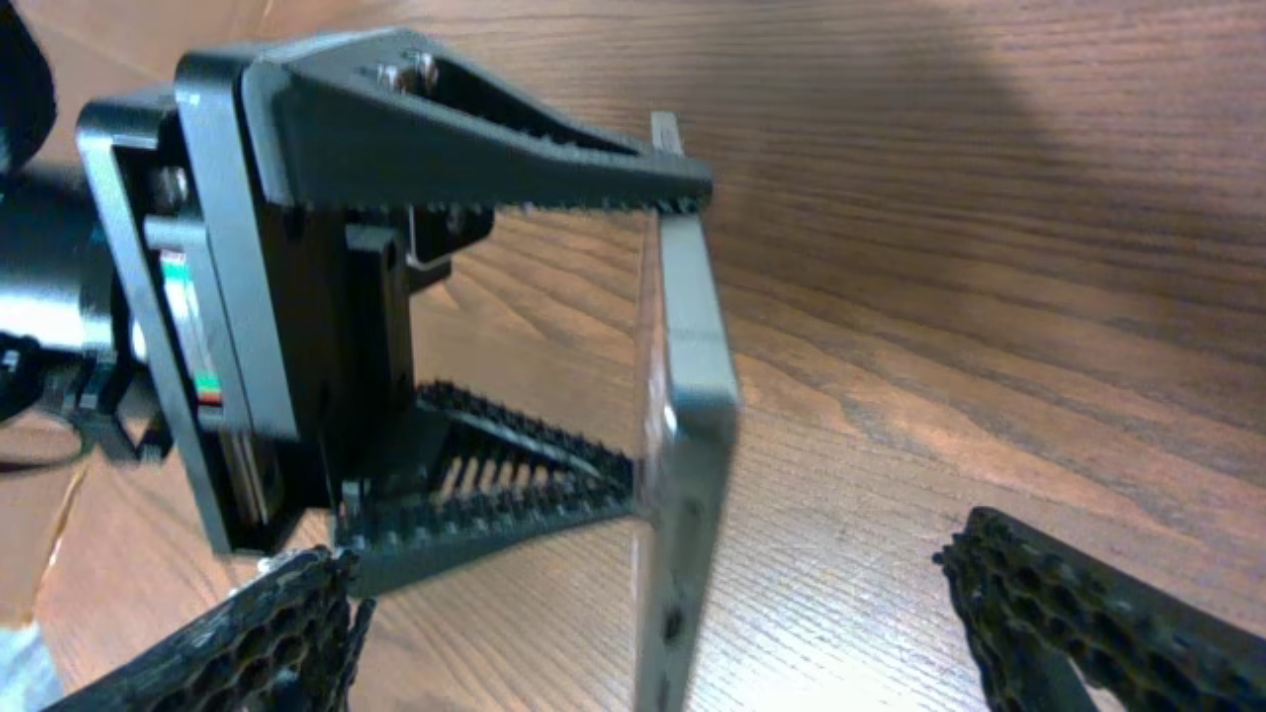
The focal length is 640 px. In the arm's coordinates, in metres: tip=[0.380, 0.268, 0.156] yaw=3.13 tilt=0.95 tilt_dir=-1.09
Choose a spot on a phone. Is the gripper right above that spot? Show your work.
Phone: pixel (689, 428)
Where the gripper would land: (889, 595)
Gap right in the picture ~ 0.024 m (as if seen from straight overhead; perspective puts the point's pixel left of the landing spot)
Gap up in the picture ~ 0.015 m
Picture right, in the arm's axes = (cos(yaw), sin(yaw)) = (cos(3.13), sin(3.13)) = (-1.000, 0.012)
Picture up, in the arm's axes = (-sin(yaw), cos(yaw)) = (-0.012, -1.000)
Move = gap right * picture right + gap up * picture up = 0.024 * (-1.000, 0.012) + 0.015 * (-0.012, -1.000) = (-0.024, -0.015) m
Goal = tip + move = (0.380, 0.268) + (-0.024, -0.015) = (0.356, 0.253) m
Length of the move = sqrt((-0.024)**2 + (-0.015)**2) = 0.028 m
Lined up (within 0.02 m)? 0.028 >= 0.02, so no
